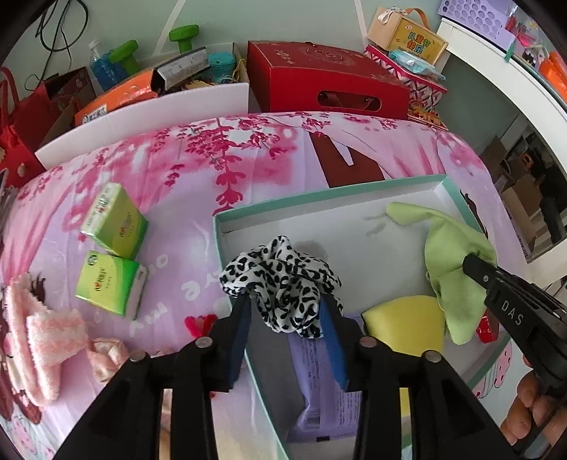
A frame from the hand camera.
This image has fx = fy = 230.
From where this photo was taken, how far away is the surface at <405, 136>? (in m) 0.314 meters from the camera.
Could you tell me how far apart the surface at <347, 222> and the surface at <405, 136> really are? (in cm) ~23.0 centimeters
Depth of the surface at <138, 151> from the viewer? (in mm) Around 238 millimeters.
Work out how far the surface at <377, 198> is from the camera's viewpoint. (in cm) It's 23.2 centimeters away.
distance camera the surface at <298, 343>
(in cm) Roughly 13.7 centimeters from the viewpoint.
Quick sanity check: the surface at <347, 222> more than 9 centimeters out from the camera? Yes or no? Yes
